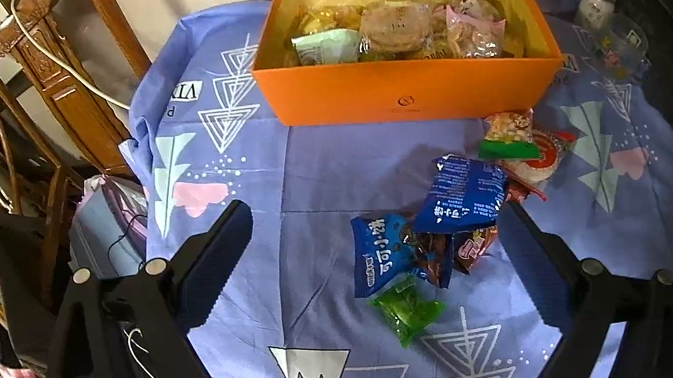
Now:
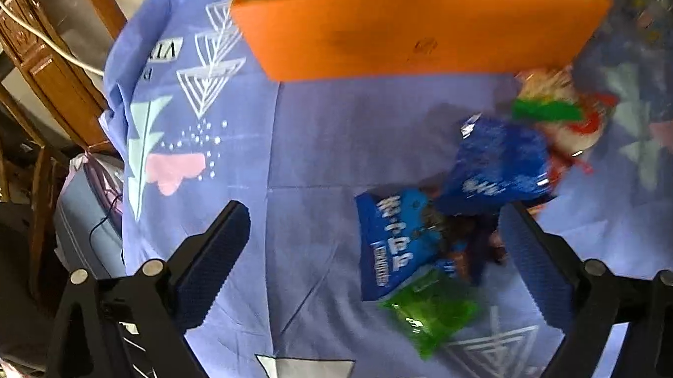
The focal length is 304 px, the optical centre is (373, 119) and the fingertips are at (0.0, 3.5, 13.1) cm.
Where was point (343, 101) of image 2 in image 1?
[341, 143]
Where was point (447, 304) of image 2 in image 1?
[421, 303]
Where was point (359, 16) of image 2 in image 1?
[353, 80]
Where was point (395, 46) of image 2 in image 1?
[382, 100]
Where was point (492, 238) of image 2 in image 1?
[460, 252]
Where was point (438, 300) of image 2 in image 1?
[414, 300]
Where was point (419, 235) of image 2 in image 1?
[398, 248]
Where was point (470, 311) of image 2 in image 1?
[440, 309]
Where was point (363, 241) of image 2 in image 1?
[357, 254]
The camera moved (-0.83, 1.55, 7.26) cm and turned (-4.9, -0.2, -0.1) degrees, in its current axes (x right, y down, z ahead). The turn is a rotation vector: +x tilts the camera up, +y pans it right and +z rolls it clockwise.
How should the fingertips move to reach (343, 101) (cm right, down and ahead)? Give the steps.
In image 1: (341, 143)
Lens distortion: too large to triangulate
Depth by eye ≈ 30.4 cm
Right of the camera = (x - centre x) * depth / focal length = (343 - 373) * 30.4 / 304 = -3.0 cm
Down from the camera = (y - centre y) * depth / focal length = (101 - 119) * 30.4 / 304 = -1.8 cm
From the fingertips = (right, down, depth) - fingertips = (-3.0, -1.8, 30.4) - (0.0, 3.5, 13.1) = (-3.0, -5.3, 17.3) cm
Is that point where the fingertips would close? no
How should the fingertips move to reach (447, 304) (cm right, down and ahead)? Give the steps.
In image 1: (421, 303)
Lens distortion: too large to triangulate
Depth by eye ≈ 19.5 cm
Right of the camera ≈ 5.6 cm
Down from the camera ≈ 14.1 cm
From the fingertips = (right, down, depth) - fingertips = (5.6, 14.1, 19.5) - (0.0, 3.5, 13.1) = (5.6, 10.6, 6.4) cm
Is that point where the fingertips would close? no
